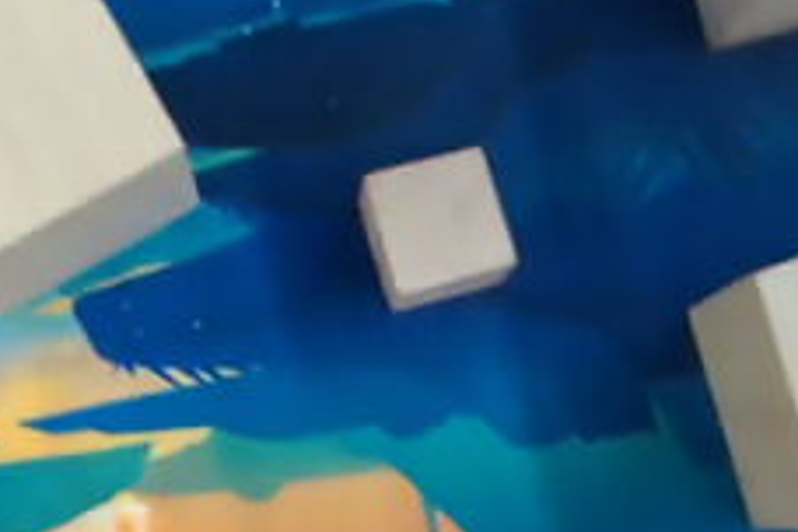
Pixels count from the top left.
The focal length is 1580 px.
A gripper closing on the tiny cube needs an opening of about 3.1 cm.
